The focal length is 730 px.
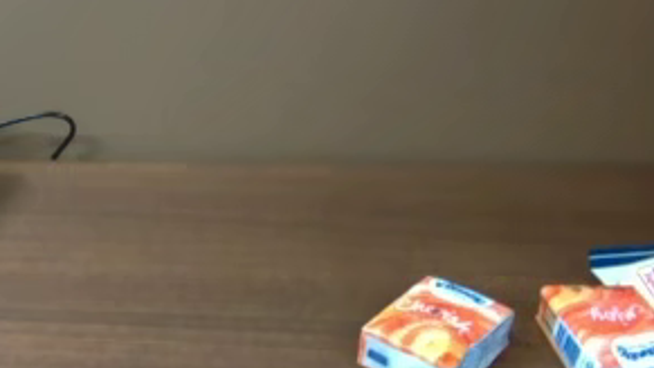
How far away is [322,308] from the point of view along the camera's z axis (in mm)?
451

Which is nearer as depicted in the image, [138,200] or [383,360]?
[383,360]

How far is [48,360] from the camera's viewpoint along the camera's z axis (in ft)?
1.24

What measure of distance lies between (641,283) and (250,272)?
232 mm

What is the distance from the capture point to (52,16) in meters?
0.56

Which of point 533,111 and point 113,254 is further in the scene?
point 533,111

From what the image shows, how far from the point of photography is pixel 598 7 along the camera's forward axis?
0.63m

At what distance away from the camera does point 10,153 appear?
0.61 m

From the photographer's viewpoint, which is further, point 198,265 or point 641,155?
point 641,155

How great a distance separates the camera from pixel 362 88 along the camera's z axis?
63.1 cm

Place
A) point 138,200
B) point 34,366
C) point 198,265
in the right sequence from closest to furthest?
point 34,366 < point 198,265 < point 138,200

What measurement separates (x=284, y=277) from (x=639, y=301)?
19.9 centimetres

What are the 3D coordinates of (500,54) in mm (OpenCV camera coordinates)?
(137, -107, 637)

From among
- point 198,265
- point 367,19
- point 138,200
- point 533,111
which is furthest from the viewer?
point 533,111

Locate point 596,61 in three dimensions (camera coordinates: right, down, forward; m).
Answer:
(0.215, -0.101, 0.652)

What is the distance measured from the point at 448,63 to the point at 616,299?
0.26 meters

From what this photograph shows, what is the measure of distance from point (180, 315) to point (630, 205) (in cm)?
37.5

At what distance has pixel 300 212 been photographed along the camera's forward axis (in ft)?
1.84

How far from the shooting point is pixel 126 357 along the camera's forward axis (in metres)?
0.39

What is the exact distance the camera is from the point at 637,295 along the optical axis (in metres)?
0.44

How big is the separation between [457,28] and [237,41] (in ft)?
0.59

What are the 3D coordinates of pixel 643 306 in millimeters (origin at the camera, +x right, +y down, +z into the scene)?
(166, 66, 434)

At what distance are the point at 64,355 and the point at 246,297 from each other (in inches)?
4.68
